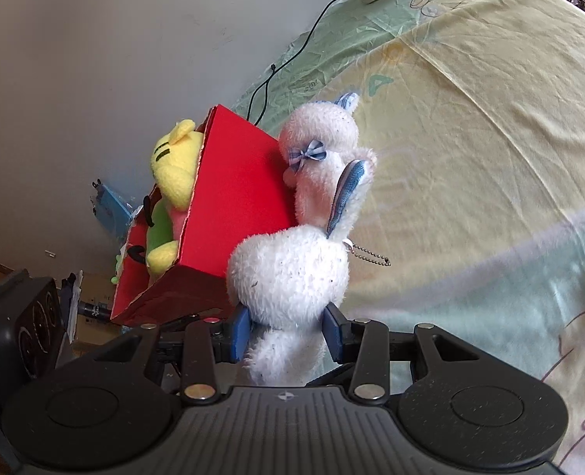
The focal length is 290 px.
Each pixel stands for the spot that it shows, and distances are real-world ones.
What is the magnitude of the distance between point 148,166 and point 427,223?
928 mm

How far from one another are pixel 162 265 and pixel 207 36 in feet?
1.951

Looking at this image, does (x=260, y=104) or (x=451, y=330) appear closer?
(x=451, y=330)

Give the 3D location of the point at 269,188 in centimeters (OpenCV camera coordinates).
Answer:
(-2.3, -4.8, 28.4)

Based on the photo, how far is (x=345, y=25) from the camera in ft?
1.322

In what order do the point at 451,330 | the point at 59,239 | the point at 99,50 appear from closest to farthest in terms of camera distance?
the point at 451,330
the point at 99,50
the point at 59,239

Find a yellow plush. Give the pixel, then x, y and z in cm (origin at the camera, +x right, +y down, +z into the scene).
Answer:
(174, 160), at (-10.4, -6.9, 23.6)

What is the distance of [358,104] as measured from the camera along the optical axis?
30.4cm

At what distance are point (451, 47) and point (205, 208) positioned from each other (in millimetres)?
292

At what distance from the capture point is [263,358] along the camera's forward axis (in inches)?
4.67

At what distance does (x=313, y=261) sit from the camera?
130mm

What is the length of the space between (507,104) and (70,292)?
5.412 feet

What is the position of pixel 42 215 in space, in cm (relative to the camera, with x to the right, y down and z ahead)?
(-125.0, -10.8, 104.6)

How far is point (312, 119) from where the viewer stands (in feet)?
0.803

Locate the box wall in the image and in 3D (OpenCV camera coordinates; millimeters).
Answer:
[240, 195], at (-46, -38, 252)

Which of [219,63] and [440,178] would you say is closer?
[440,178]

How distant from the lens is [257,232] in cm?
25.0

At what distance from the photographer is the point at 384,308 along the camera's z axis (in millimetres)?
199

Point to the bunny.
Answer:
(287, 272)

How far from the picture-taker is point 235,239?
0.228 meters
